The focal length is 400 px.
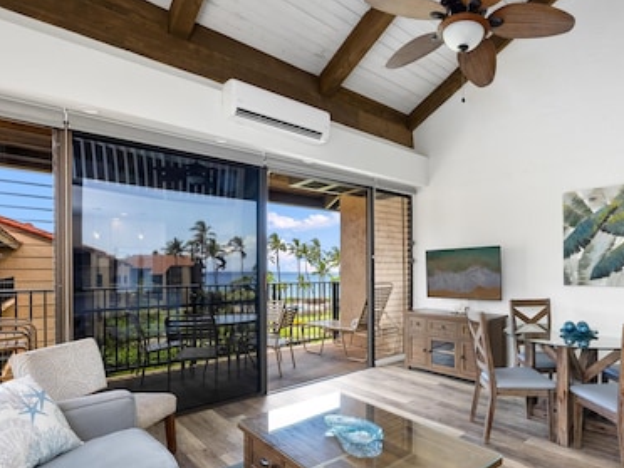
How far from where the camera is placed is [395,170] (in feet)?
15.8

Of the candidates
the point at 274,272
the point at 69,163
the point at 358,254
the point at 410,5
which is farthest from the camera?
the point at 274,272

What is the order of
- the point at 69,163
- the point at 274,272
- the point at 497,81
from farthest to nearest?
the point at 274,272 → the point at 497,81 → the point at 69,163

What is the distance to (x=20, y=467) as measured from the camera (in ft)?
5.77

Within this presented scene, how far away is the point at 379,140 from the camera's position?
15.7 ft

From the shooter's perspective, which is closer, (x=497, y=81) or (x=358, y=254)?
(x=497, y=81)

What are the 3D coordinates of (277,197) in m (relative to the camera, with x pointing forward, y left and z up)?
(7.16, 0.45, 0.57)

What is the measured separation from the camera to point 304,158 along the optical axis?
13.7 ft

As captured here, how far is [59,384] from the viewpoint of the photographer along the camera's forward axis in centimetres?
260

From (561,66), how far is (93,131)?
13.6ft

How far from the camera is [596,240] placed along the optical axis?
3260mm

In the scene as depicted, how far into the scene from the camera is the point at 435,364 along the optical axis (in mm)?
4305

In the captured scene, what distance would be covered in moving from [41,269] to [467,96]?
4.90 m

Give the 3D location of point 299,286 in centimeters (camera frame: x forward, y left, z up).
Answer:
(716, 11, -95)

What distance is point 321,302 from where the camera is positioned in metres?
7.25

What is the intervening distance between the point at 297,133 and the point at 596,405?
3300mm

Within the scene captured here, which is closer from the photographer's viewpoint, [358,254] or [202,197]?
[202,197]

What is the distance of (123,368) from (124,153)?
1714 mm

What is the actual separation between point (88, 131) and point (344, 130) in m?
2.24

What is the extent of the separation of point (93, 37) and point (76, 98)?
22.3 inches

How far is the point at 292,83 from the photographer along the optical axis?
4335 mm

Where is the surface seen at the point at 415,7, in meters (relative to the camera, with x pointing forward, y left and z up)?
(2.34, -0.62, 1.27)
